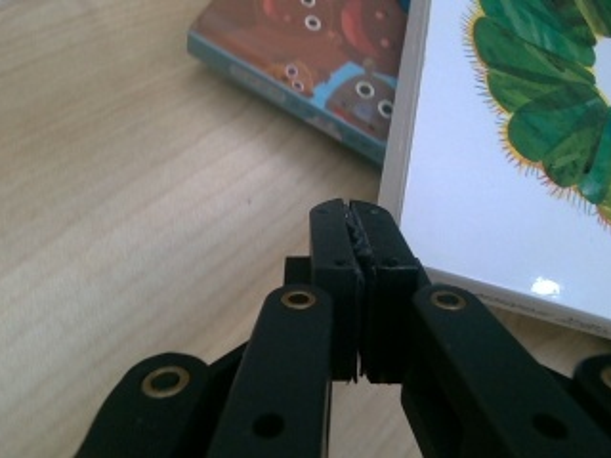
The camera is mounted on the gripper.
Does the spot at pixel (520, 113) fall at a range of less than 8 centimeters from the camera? no
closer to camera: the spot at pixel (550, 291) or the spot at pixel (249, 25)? the spot at pixel (550, 291)
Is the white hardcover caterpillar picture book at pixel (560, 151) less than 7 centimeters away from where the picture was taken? no
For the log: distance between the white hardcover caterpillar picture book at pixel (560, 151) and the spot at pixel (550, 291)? 3.6 centimeters
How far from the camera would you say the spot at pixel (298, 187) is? 14.4 centimeters
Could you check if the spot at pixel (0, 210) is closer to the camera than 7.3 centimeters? no
